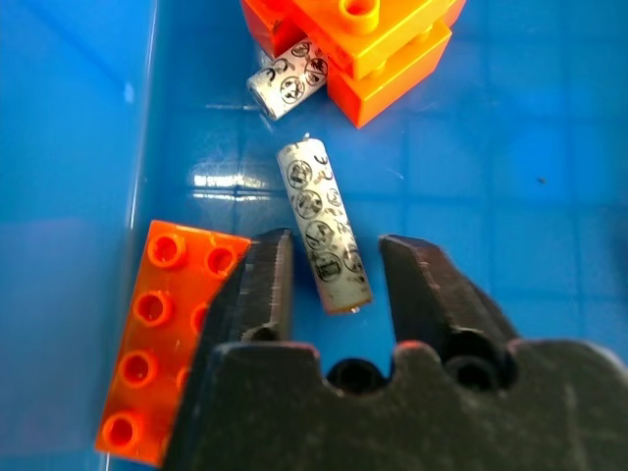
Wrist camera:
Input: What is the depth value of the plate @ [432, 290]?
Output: Not visible
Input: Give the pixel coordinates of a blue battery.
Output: Blue battery not visible
